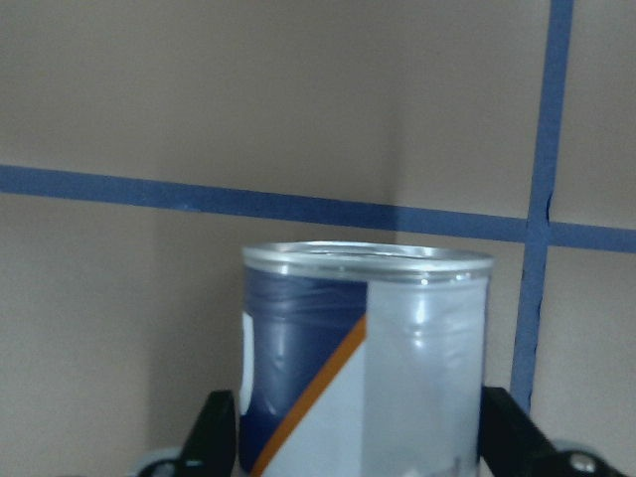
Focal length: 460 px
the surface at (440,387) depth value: 0.139 meters
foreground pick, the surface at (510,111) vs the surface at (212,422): The surface at (212,422)
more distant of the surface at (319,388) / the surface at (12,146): The surface at (12,146)
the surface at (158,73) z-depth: 0.170 meters
